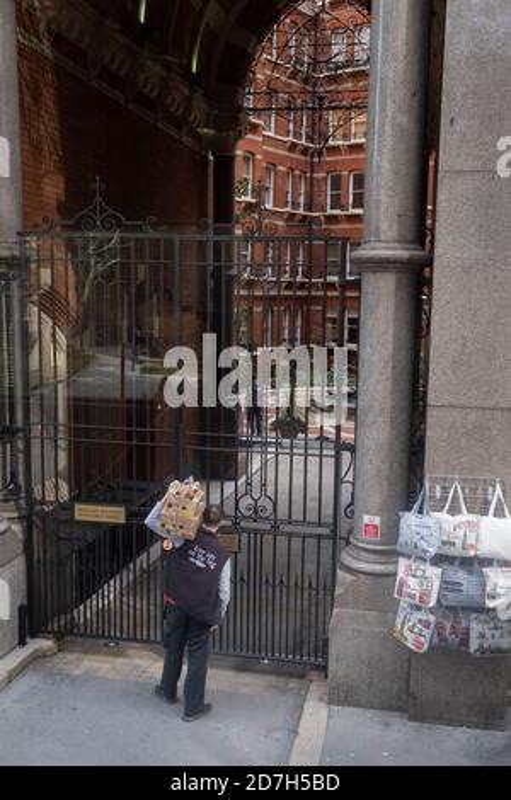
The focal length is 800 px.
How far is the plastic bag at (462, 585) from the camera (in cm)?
502.0
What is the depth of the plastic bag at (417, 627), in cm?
515.6
